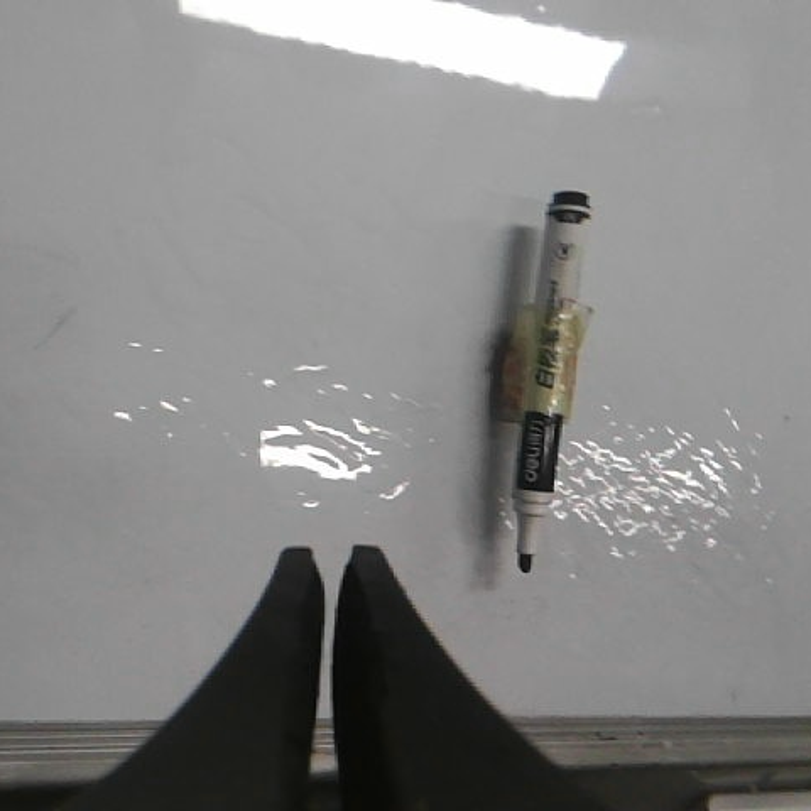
left or right for the marker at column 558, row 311 right
Going 2.9 inches along the direction the fingers point: short of the marker still? Yes.
